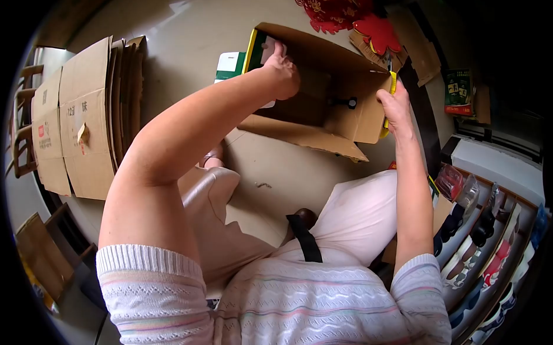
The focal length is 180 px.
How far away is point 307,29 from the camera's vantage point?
46.3cm

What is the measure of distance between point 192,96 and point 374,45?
2.157ft

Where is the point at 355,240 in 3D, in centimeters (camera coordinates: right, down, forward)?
(17.8, 15.5, 36.1)

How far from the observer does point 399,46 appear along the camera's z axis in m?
0.464

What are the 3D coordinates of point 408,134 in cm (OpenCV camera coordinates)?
(22.1, -6.3, 24.0)

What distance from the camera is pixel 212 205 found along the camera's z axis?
28.3 cm

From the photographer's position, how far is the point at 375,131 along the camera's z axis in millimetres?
306

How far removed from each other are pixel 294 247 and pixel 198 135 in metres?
0.279

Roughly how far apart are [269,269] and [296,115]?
540 millimetres

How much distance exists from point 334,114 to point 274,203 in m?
0.356

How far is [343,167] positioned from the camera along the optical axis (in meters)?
0.603

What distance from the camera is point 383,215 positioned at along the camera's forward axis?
362mm

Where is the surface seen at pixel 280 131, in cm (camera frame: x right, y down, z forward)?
(0.7, -6.9, 30.2)

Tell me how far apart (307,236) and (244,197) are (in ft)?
1.034

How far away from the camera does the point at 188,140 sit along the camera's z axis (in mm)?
151

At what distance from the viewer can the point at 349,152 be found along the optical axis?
31.7 cm

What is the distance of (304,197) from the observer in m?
0.627
